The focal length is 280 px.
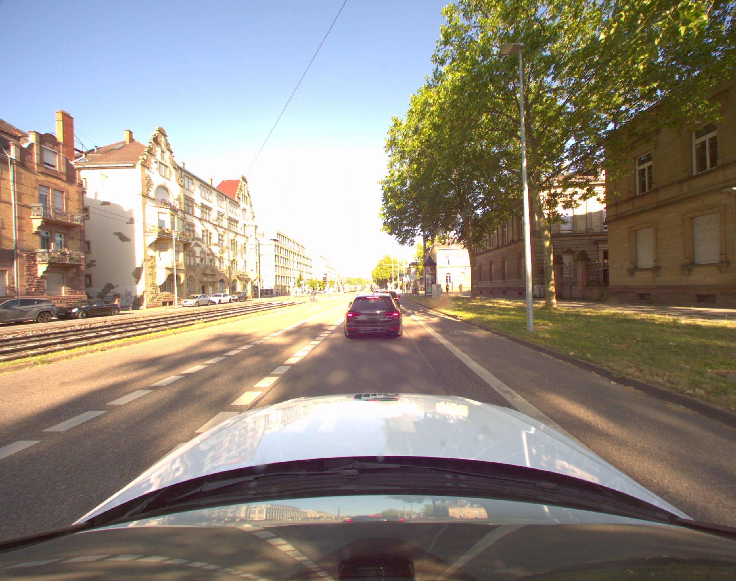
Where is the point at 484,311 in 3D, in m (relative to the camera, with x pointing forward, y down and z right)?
(14.74, 1.20, 5.94)

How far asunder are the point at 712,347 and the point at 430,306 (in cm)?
1631

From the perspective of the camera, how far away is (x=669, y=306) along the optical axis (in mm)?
11930

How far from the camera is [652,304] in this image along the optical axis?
43.9 feet

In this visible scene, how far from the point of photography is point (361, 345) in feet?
25.0

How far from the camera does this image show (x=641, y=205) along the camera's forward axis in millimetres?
14336

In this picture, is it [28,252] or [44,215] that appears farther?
[44,215]

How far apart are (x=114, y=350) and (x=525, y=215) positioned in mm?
12082

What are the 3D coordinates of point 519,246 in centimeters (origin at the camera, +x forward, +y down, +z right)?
(2668, -400, 1419)

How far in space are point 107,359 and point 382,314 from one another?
6.68 metres

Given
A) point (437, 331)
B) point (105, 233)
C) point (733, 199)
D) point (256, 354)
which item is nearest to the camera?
point (256, 354)

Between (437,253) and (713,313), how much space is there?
58393 millimetres

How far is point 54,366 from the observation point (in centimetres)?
574

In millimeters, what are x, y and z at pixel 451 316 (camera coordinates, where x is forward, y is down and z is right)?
(14701, 1458, 4179)

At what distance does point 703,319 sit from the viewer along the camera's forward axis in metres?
8.25

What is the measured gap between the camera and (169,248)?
33.4m

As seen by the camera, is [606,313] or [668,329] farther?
[606,313]

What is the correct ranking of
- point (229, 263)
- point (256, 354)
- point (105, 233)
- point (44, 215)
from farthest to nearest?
point (229, 263) → point (105, 233) → point (44, 215) → point (256, 354)

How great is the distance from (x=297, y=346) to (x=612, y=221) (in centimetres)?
1880

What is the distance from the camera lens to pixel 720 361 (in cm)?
445

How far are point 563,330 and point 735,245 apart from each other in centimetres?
938

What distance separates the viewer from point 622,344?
19.6 ft

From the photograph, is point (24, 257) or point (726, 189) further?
point (24, 257)
